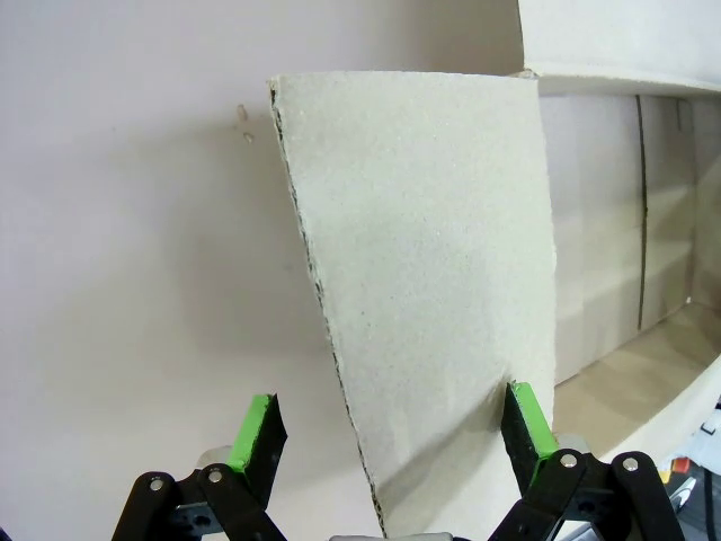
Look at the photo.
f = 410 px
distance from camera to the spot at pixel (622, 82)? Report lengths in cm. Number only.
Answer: 18.1
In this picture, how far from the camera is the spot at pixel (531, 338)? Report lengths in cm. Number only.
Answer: 14.8
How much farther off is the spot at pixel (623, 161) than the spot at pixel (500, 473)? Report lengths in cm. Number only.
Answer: 14.2
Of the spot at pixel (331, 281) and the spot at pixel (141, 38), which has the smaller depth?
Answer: spot at pixel (331, 281)
